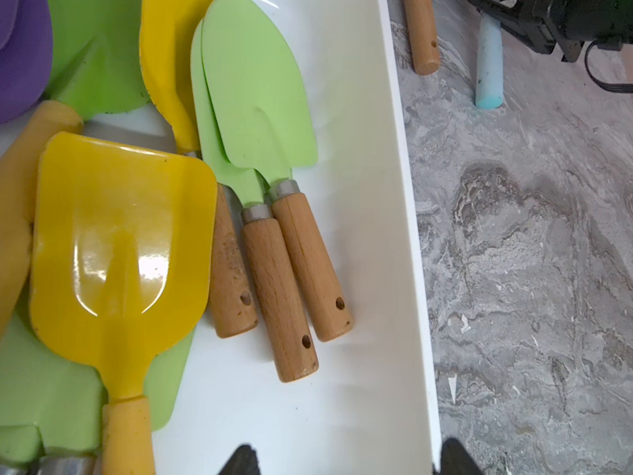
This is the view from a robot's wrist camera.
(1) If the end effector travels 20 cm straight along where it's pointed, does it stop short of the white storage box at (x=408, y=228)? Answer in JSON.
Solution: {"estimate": false}
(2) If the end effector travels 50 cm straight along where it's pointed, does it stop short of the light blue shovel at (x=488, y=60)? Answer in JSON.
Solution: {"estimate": false}
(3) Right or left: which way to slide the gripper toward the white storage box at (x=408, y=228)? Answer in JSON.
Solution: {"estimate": "right"}
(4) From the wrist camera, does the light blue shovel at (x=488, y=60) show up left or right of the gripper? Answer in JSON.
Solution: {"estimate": "right"}
